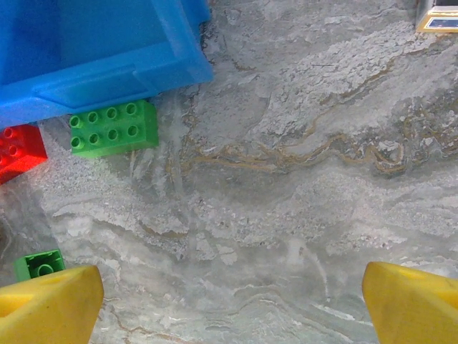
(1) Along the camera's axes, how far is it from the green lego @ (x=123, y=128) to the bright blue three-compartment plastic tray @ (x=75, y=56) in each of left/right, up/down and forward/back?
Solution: 2.2 inches left / 2.7 inches up / 1.5 inches forward
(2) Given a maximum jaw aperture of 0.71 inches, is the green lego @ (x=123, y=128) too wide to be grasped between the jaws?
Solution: yes
